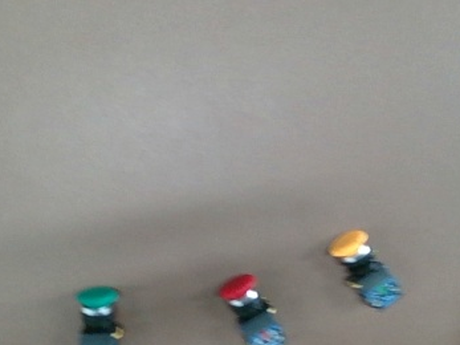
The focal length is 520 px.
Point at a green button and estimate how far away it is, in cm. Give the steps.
Location: (101, 295)
Endpoints: (77, 297), (118, 297)
Size in the image = 118 - 77 = 41 px
Physical size ≈ 3.9 cm
Depth = focal length * physical size / size in the image = 520 * 3.9 / 41 = 49.5 cm
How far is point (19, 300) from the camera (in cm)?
50.7
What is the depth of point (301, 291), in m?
0.54
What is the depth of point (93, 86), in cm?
49.7
